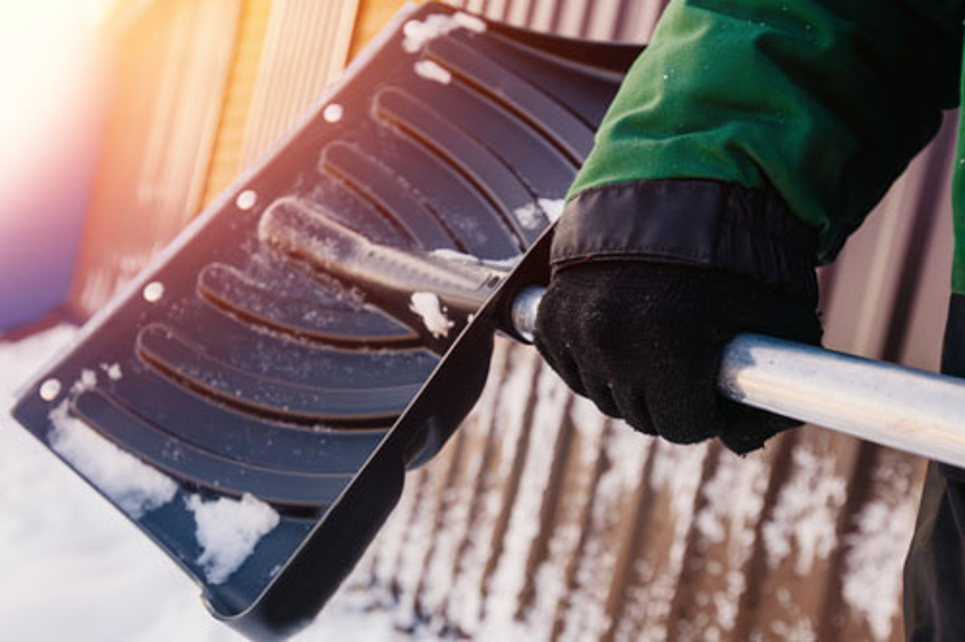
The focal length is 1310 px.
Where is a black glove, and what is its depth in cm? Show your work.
Location: (664, 344)
Endpoints: (537, 317), (817, 342)
Size in pixels = sqrt((817 - 537)^2 + (342 - 317)^2) = 281 px
True size ≈ 11.5 cm
Distance = focal length * true size / size in pixels = 1310 * 11.5 / 281 = 53.6 cm
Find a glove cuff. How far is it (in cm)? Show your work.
Location: (691, 230)
Endpoints: (562, 216), (817, 245)
Size in pixels = sqrt((817 - 562)^2 + (245 - 216)^2) = 257 px
True size ≈ 10.5 cm
Distance = focal length * true size / size in pixels = 1310 * 10.5 / 257 = 53.5 cm
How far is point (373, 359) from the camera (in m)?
0.780
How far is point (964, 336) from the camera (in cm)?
52.2
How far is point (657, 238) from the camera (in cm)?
53.5
